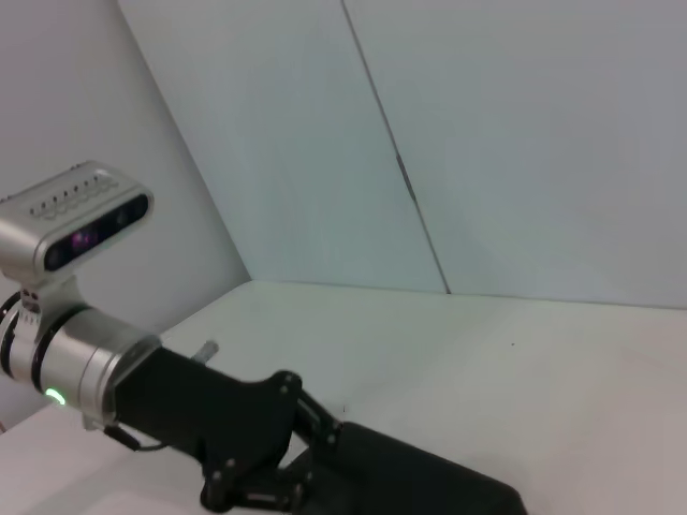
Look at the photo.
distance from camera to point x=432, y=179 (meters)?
0.603 meters or so.
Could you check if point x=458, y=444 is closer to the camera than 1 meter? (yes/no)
Yes
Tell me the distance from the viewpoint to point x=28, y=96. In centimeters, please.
Close to 80.2 centimeters.
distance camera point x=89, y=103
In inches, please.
Roughly 33.4 inches from the viewpoint.
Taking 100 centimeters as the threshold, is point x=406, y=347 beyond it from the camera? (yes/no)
No
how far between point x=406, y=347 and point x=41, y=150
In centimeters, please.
approx 53.5 centimeters
